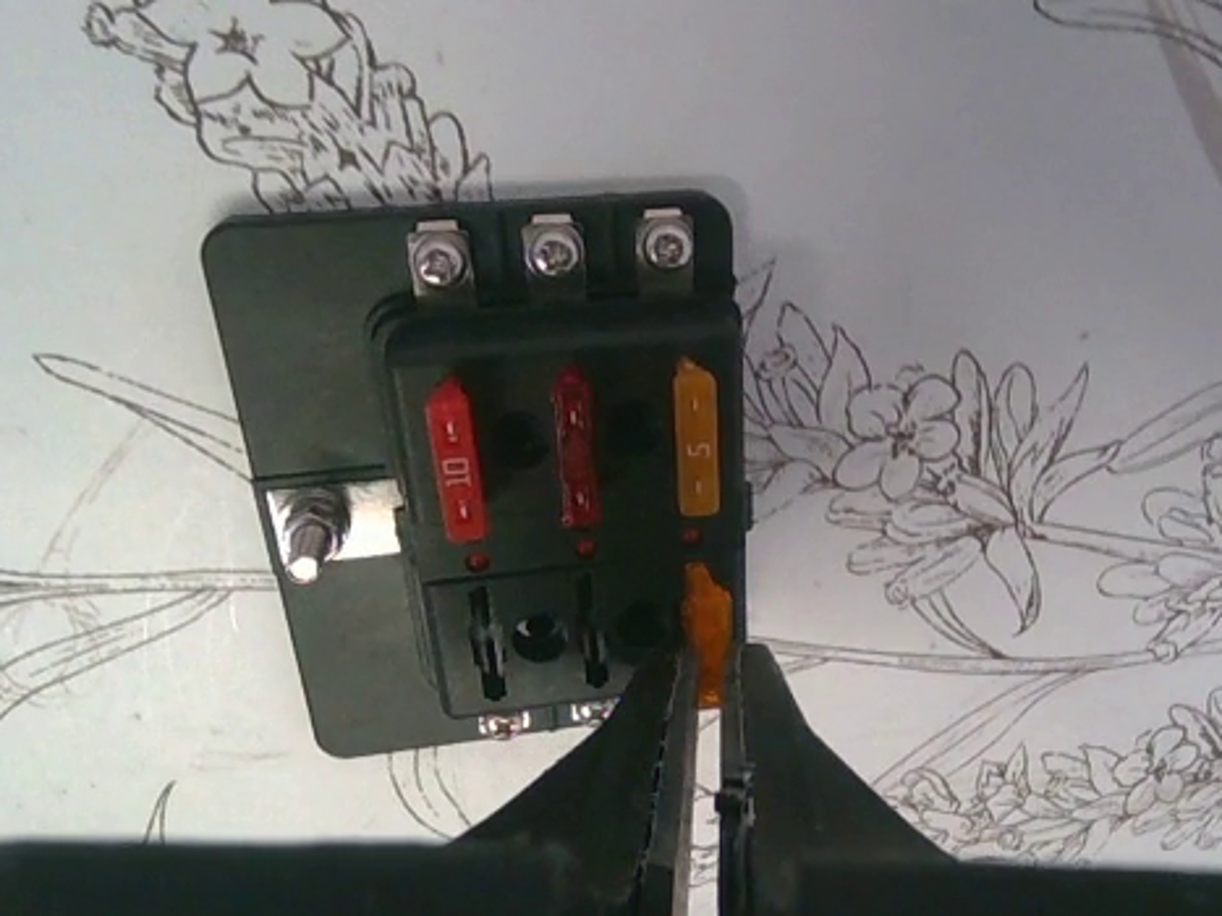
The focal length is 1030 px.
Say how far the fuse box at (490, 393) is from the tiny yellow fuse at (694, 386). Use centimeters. 2.6 centimeters
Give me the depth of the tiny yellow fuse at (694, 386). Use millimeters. 130 millimeters
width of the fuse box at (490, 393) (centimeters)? 6.9 centimeters
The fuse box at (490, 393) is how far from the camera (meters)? 0.132 meters
